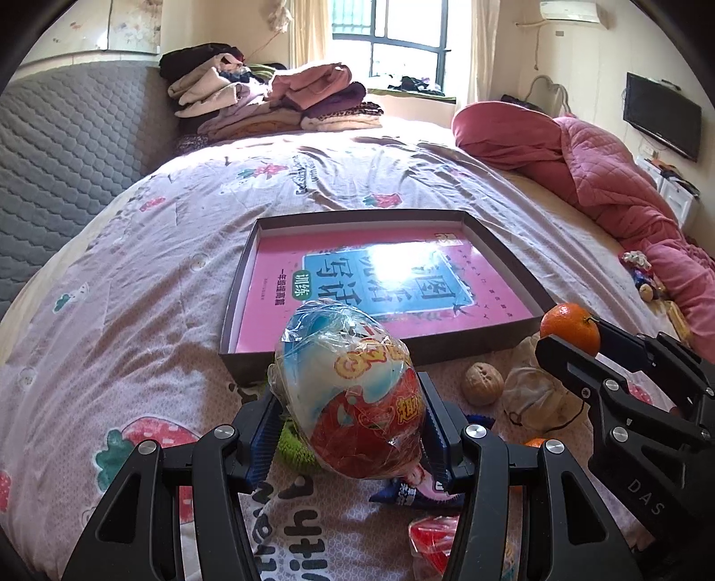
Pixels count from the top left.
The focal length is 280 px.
(1) From the viewpoint of this shot, is the bed seen at [133, 277] under 12cm away?
[1] No
[2] Yes
Solution: 1
(2) What distance separates the pink book seen at [393, 272] from the egg seen at [352, 393]?
[1] 23.4cm
[2] 38.8cm
Solution: 1
(3) How far does the pink book seen at [393, 272] lie from the point of view of this shot?
[1] 14.3cm
[2] 29.8cm
Solution: 2
(4) The egg seen at [352, 393] and point [341, 231]: which of them is farther from the lens?
[1] the egg seen at [352, 393]
[2] point [341, 231]
Solution: 2
(5) Give me the depth of point [463, 405].
[1] 18.3cm
[2] 10.1cm
[3] 33.0cm
Solution: 1
(6) The bed seen at [133, 277] is how far from point [356, 357]?
[1] 36.3cm
[2] 17.3cm
Solution: 1
(7) Between point [339, 212] and point [411, 306], which is further from where the shot was taken?
[1] point [411, 306]
[2] point [339, 212]
Solution: 2
(8) Need depth of point [356, 357] from the camera.
[1] 8.3cm
[2] 3.8cm
Solution: 1
